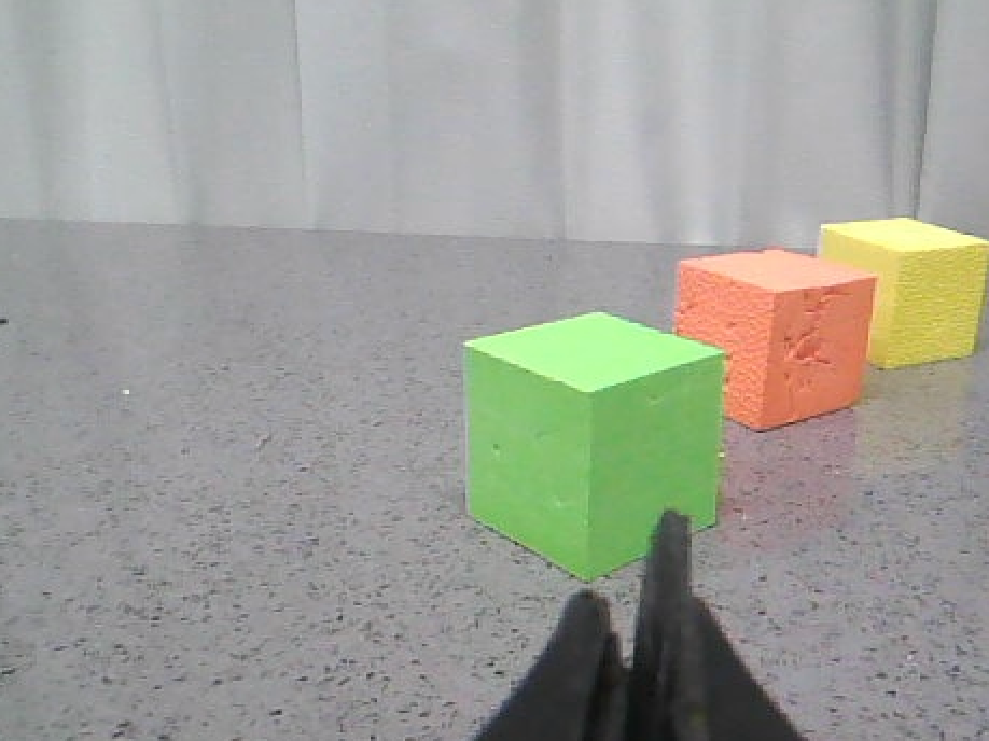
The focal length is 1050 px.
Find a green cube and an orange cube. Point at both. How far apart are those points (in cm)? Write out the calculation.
Green cube: at (595, 408), depth: about 30.0 cm
Orange cube: at (787, 315), depth: about 42.4 cm
Difference in the image plane: about 8.1 cm
Depth difference = 42.4 - 30.0 = 12.4 cm
Total distance = sqrt(difference in the image plane^2 + depth difference^2) = sqrt(8.1^2 + 12.4^2) = 14.8 cm
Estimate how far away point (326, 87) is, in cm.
73.0
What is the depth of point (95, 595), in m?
0.30
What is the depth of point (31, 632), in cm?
28.4
